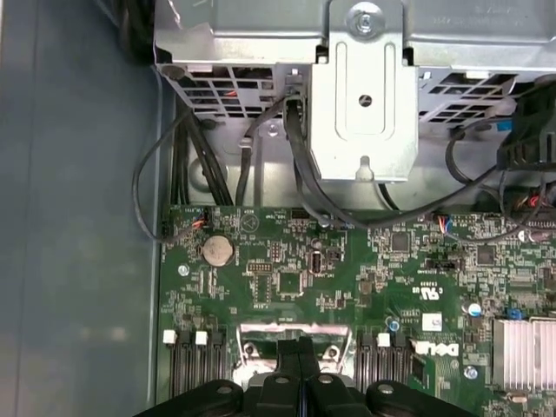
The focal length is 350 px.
[request] Out of pixel column 541, row 36 and pixel column 553, row 220, which is closer in?
[reply] pixel column 541, row 36
[request] From the camera, how far is the green circuit board at column 287, row 278?
[reply] 9.2 inches
[request] Depth check: which is nearer the camera, pixel column 69, row 296 or pixel column 317, row 377?
[reply] pixel column 317, row 377
[request] How far away does pixel column 414, row 214 sit from the point where this was shot?
[reply] 8.8 inches
[request] Need to know the nearer one: pixel column 532, row 236 or pixel column 338, row 106.
[reply] pixel column 338, row 106
